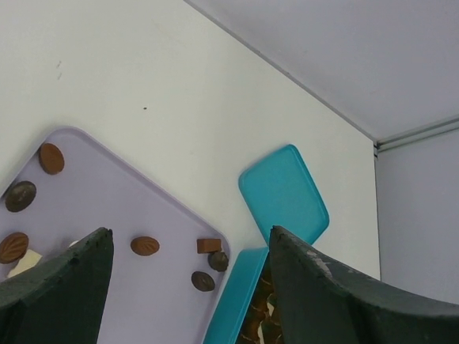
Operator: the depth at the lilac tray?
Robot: around 42.6 cm
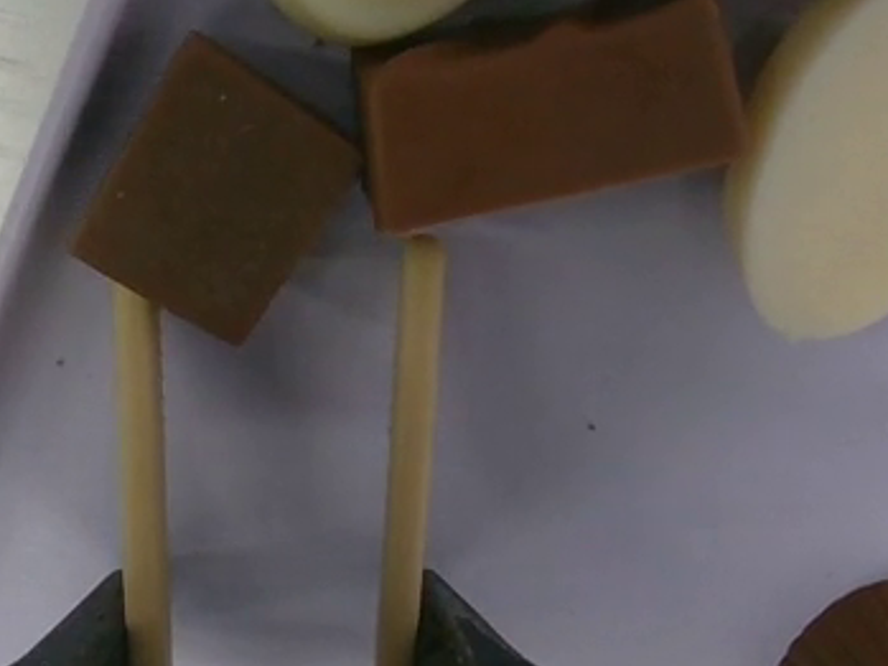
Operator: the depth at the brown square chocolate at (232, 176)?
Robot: around 11.0 cm
